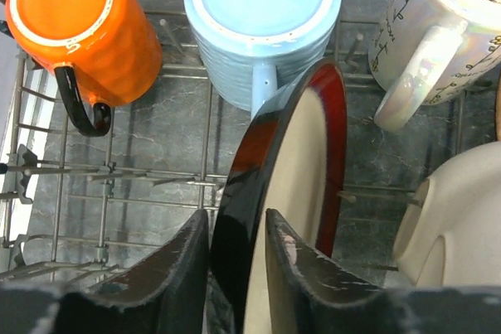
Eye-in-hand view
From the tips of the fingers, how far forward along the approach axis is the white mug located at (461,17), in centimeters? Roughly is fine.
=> approximately 10 centimeters
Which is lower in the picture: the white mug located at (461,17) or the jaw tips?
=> the jaw tips
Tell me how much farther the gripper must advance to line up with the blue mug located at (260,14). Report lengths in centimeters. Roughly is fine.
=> approximately 14 centimeters
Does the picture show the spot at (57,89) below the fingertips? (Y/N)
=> N
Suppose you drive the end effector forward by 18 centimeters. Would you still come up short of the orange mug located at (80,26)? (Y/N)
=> N
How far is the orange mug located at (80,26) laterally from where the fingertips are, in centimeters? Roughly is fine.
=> left by 10 centimeters
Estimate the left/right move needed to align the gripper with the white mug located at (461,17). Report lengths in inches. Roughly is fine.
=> right by 5 inches
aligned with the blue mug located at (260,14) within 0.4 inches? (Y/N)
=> N
